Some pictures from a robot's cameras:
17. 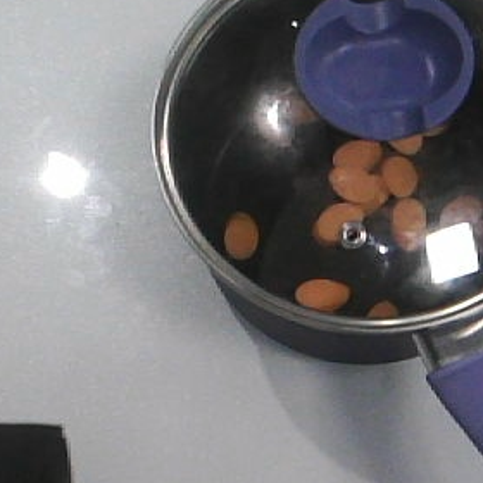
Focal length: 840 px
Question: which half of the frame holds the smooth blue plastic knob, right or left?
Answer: Right.

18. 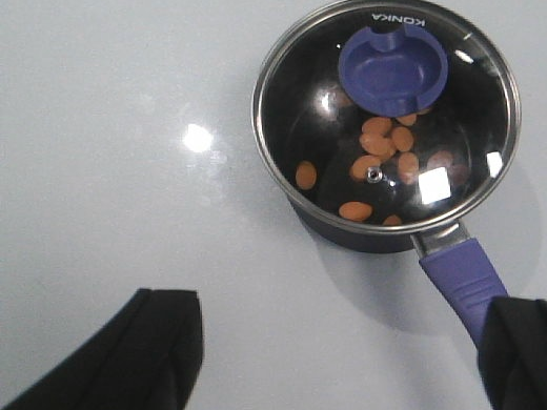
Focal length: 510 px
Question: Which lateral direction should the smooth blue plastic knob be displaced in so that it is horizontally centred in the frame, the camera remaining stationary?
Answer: Left.

